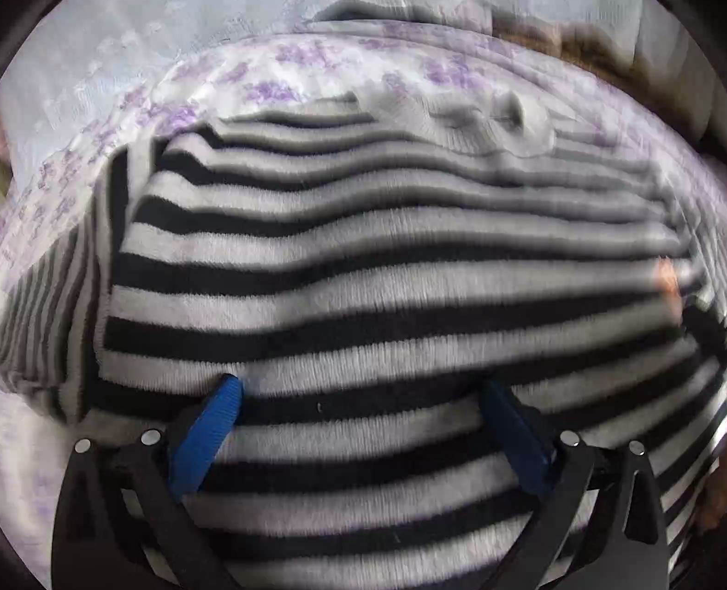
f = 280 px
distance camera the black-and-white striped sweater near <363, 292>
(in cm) The black-and-white striped sweater near <363, 292> appears at a camera distance of 10.1 cm.
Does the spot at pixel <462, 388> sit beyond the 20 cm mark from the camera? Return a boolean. False
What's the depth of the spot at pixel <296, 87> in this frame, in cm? From where the picture was taken, the spot at pixel <296, 87> is about 19.1 cm away.
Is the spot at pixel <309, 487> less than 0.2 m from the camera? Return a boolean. True
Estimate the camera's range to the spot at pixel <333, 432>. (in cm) From the lens, the spot at pixel <333, 432> is about 8.9 cm away.
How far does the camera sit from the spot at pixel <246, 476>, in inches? The spot at pixel <246, 476> has a depth from the camera of 3.3 in.
